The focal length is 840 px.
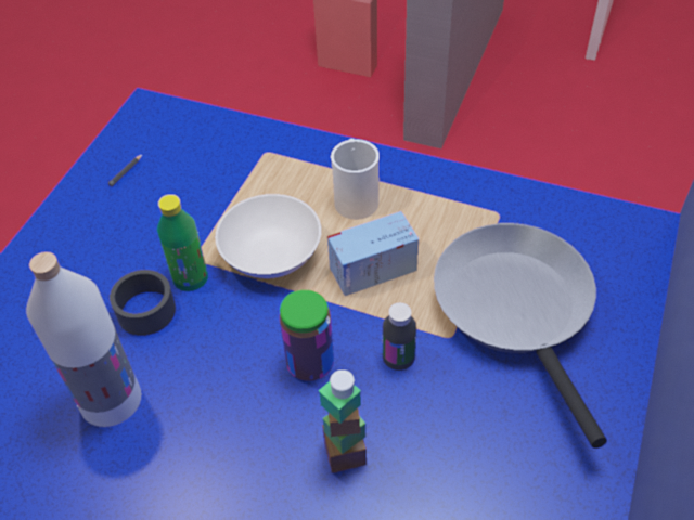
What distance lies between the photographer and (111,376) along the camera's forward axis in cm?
110.2

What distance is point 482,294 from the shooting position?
1.296m

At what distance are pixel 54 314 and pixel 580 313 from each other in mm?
736

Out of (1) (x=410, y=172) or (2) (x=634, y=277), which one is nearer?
(2) (x=634, y=277)

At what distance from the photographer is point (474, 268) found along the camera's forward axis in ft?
4.362

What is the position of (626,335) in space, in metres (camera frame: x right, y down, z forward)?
(0.415, 0.112, 1.246)

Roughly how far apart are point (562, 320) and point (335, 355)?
34.5 centimetres

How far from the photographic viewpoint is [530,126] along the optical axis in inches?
108.39

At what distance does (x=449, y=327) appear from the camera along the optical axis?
1263 mm

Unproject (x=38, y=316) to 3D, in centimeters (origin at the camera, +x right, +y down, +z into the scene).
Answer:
(-36.6, 6.8, 99.5)

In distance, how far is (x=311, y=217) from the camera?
135.2 cm

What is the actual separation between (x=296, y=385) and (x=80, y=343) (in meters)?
0.323

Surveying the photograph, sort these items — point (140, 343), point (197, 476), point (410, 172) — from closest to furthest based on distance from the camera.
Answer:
point (197, 476), point (140, 343), point (410, 172)

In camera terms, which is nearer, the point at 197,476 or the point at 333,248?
the point at 197,476

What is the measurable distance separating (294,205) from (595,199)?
51.1 cm

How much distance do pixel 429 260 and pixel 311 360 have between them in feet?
0.960

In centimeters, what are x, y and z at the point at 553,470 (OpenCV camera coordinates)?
(27.5, 28.0, 111.3)

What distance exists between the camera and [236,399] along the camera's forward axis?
119.8 cm

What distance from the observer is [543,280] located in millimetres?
1310

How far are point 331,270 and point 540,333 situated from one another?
13.34 inches

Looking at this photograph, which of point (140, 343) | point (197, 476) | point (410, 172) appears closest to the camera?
point (197, 476)

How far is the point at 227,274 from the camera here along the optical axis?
4.410 feet
